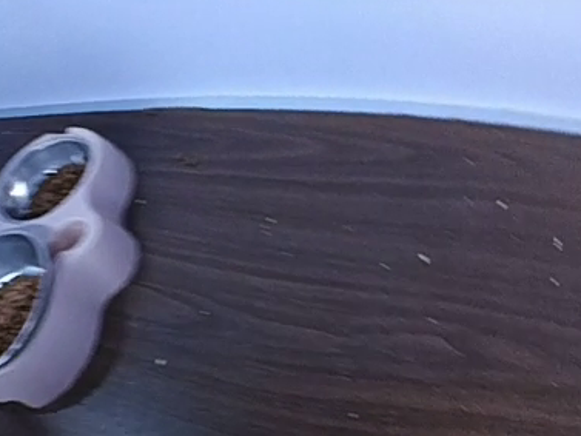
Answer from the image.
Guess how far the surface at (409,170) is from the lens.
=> approx. 464 millimetres
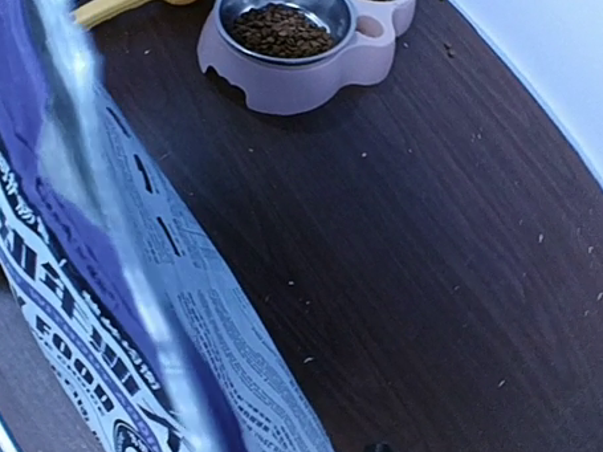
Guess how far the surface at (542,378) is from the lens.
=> approx. 405 millimetres
